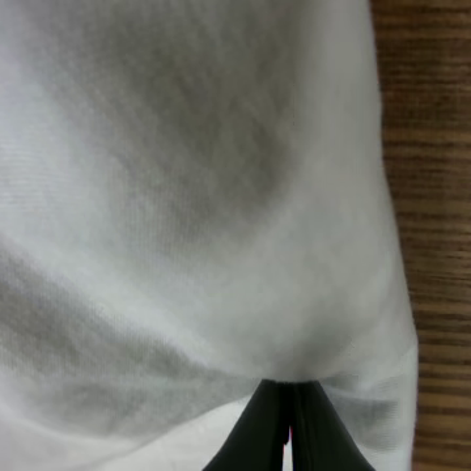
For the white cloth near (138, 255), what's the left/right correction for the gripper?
left by 3.1 centimeters
